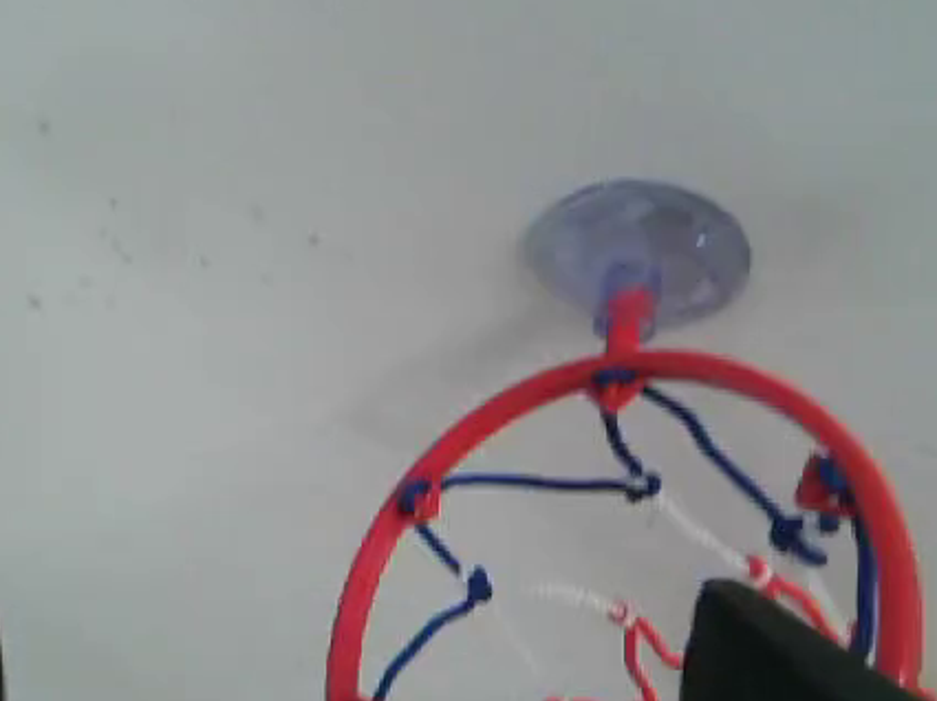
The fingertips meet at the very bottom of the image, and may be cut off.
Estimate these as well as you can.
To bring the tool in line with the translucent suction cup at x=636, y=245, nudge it right.
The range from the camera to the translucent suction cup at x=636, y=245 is 0.21 m.
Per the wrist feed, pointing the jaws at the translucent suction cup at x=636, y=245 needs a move up.
